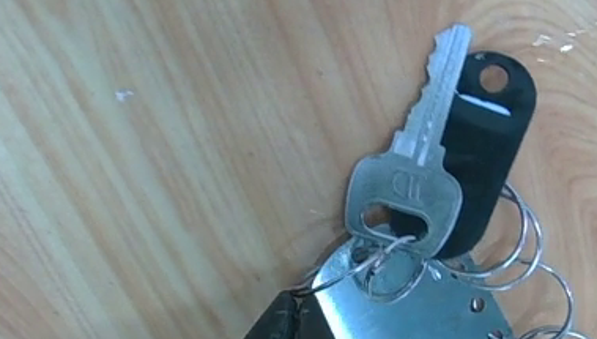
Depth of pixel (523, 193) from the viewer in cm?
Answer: roughly 16.2 centimetres
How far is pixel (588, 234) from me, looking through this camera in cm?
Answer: roughly 16.6 centimetres
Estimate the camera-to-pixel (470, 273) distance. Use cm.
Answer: roughly 16.0 centimetres
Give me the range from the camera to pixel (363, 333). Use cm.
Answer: roughly 15.5 centimetres
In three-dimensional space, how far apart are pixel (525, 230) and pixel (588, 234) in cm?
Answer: roughly 1.7 centimetres
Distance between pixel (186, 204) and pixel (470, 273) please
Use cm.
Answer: roughly 6.9 centimetres
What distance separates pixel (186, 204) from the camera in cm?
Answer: roughly 14.9 centimetres
